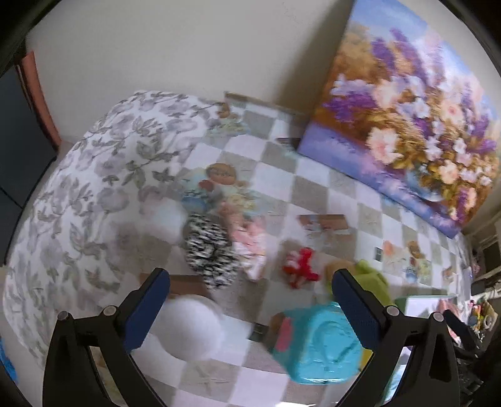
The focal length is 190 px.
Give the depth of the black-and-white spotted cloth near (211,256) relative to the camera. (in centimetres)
Depth: 21.2 cm.
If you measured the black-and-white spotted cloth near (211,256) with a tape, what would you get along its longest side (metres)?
It's about 0.089 m long.
